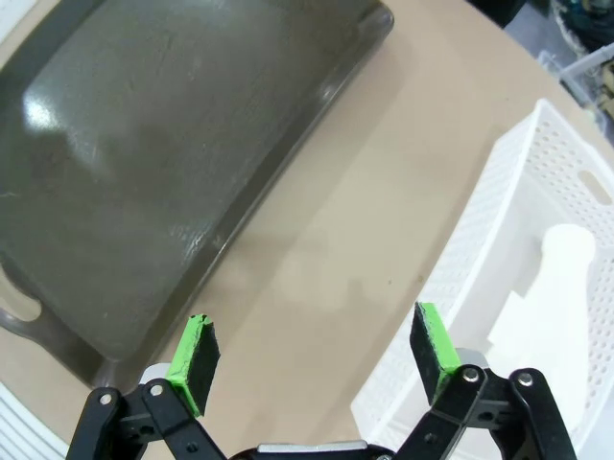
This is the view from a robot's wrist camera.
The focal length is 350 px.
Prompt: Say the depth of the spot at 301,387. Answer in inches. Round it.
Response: Somewhere near 10 inches.

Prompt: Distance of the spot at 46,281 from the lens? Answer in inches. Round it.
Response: Somewhere near 9 inches.

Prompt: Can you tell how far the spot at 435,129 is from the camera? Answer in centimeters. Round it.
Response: I'd estimate 28 centimeters.

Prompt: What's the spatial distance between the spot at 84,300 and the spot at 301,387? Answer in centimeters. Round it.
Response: 18 centimeters or so.

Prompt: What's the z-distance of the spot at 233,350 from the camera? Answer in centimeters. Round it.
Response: Approximately 24 centimeters.

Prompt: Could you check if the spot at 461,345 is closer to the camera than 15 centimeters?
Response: no

